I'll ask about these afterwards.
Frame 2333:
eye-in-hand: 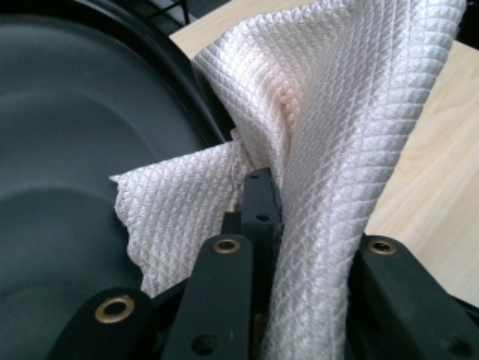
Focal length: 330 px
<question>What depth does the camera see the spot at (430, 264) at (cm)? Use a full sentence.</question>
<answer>The spot at (430, 264) lies at roughly 27.0 cm from the camera.</answer>
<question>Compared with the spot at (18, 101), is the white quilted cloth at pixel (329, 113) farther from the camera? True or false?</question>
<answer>false</answer>
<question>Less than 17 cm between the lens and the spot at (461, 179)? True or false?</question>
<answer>false</answer>
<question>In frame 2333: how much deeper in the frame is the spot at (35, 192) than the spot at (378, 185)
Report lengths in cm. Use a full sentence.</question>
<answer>The extra depth of the spot at (35, 192) over the spot at (378, 185) is 9.0 cm.</answer>
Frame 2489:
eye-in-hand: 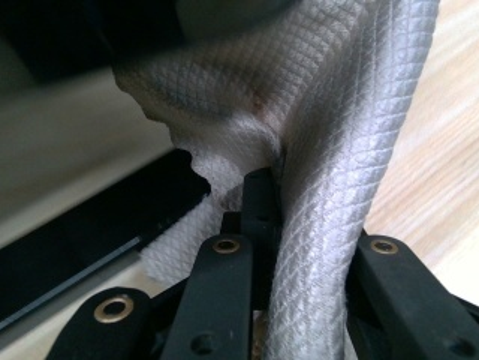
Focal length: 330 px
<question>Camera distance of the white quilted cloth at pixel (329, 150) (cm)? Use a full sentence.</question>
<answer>Measured from the camera, the white quilted cloth at pixel (329, 150) is 7.4 cm away.</answer>
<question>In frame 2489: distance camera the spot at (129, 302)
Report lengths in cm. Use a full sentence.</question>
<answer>The camera's distance to the spot at (129, 302) comes out to 6.1 cm.</answer>
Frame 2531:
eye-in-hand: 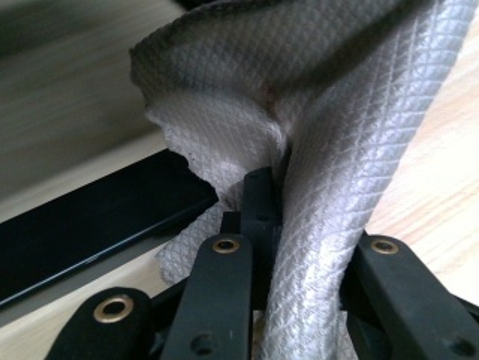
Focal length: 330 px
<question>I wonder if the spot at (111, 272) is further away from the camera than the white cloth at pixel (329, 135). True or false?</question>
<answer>true</answer>
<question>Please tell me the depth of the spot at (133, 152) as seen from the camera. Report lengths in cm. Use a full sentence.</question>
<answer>Relative to the camera, the spot at (133, 152) sits at a depth of 13.6 cm.</answer>
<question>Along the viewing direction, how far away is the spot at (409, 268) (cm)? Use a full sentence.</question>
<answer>In this image, the depth of the spot at (409, 268) is roughly 6.5 cm.</answer>
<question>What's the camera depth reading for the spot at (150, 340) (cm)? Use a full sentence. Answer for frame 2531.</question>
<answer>From the lens, the spot at (150, 340) is about 6.0 cm away.</answer>
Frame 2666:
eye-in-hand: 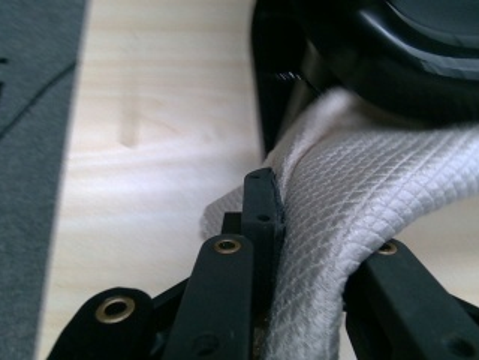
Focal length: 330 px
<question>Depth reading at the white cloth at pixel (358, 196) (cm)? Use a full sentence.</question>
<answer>Along the camera's viewing axis, the white cloth at pixel (358, 196) is 7.3 cm out.</answer>
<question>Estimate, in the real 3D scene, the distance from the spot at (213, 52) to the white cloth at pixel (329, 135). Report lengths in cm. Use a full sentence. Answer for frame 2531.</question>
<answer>The straight-line distance between the spot at (213, 52) and the white cloth at pixel (329, 135) is 4.8 cm.</answer>
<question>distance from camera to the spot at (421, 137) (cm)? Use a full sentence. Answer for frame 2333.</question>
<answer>The spot at (421, 137) lies at roughly 34.2 cm from the camera.</answer>
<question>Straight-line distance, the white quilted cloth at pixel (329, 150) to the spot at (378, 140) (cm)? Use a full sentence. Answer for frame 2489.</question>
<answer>The distance from the white quilted cloth at pixel (329, 150) to the spot at (378, 140) is 1.1 cm.</answer>
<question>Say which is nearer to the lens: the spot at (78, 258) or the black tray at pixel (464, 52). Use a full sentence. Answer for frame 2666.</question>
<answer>Comparing the spot at (78, 258) with the black tray at pixel (464, 52), the nearer to the camera is the black tray at pixel (464, 52).</answer>
